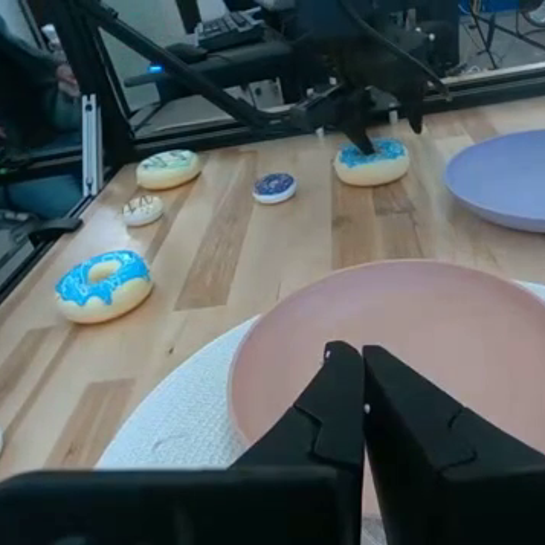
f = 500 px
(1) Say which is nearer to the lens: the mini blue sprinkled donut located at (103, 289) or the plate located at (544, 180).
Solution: mini blue sprinkled donut
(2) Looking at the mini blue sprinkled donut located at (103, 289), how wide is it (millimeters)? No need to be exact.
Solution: 77
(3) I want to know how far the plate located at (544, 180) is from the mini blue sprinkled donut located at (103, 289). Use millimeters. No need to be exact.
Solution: 415
